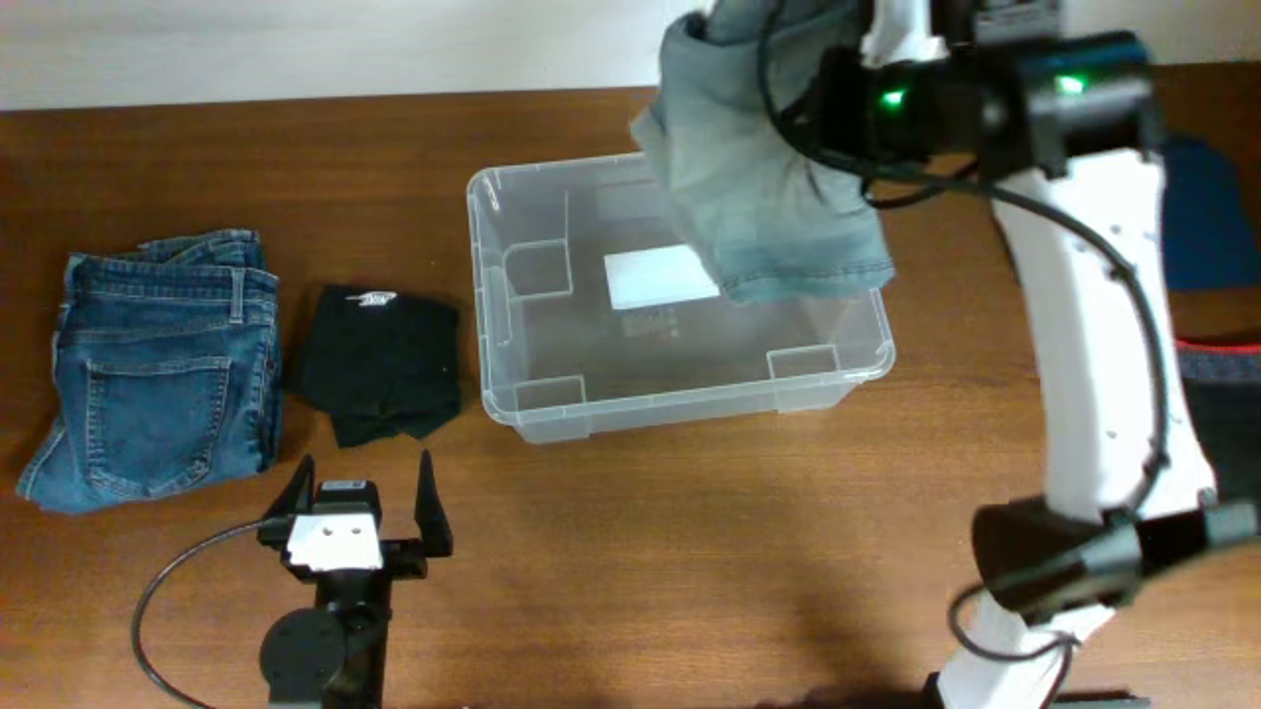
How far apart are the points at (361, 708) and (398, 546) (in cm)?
11.8
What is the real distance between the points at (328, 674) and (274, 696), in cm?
3.5
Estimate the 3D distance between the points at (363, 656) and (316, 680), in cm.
4.9
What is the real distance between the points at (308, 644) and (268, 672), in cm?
2.8
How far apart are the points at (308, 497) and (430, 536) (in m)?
0.120
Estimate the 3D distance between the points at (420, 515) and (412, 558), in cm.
3.4
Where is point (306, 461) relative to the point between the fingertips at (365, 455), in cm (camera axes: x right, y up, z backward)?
-4.6, -0.4, 1.2
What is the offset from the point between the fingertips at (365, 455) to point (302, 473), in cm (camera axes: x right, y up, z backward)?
-4.5, -1.2, 2.3
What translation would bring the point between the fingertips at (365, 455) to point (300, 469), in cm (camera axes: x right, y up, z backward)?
-4.7, -0.9, 2.1
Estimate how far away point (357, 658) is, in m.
0.613
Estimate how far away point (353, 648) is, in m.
0.605
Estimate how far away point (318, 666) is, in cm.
58.4
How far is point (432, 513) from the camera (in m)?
0.706
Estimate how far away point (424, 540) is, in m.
0.727
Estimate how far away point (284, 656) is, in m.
0.587
